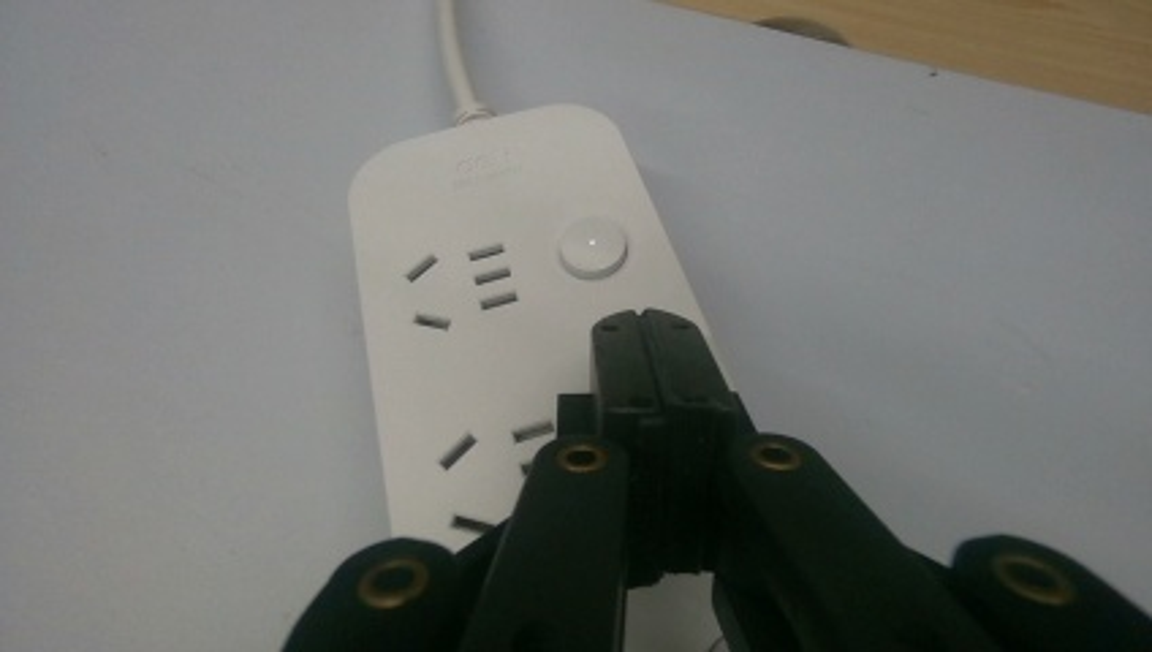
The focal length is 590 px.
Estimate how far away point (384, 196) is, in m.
0.135
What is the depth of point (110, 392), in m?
0.150
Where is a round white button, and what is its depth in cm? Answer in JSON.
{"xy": [593, 248], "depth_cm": 12.4}
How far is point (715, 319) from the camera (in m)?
0.151
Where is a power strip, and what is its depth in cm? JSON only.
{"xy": [476, 313], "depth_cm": 12.0}
